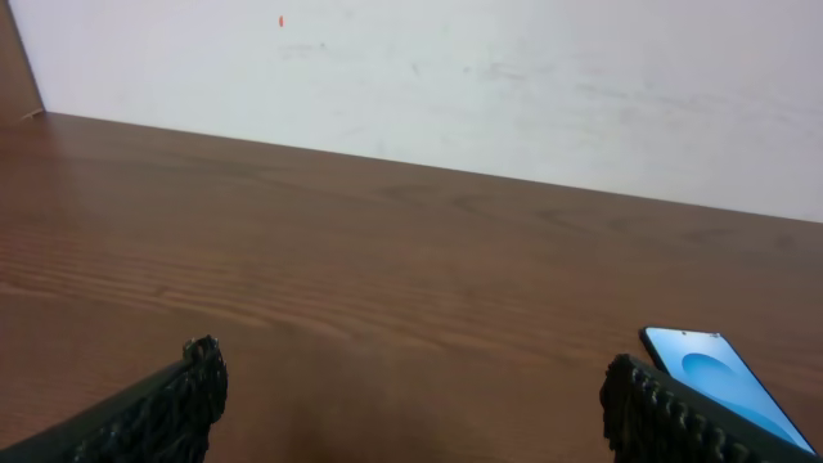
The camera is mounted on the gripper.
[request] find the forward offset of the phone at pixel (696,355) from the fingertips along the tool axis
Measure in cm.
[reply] 18.9 cm
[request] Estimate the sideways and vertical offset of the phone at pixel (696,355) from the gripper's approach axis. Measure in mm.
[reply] right: 230 mm, then down: 167 mm
